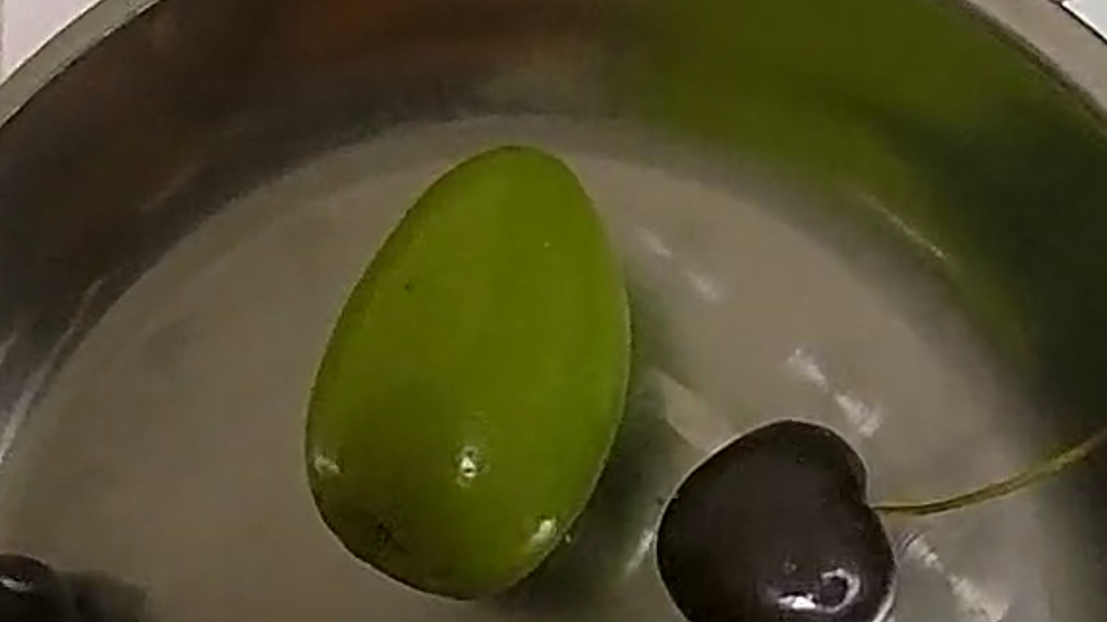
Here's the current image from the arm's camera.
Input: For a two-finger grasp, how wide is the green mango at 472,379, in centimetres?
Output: Approx. 3.6 cm.
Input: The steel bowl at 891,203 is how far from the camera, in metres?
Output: Approx. 0.150 m.
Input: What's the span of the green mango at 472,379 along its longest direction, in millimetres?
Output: Approx. 54 mm.
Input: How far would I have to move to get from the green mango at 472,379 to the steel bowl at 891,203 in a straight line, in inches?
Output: Approx. 2.4 in.
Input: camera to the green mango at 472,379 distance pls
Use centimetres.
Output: Approx. 13.2 cm.
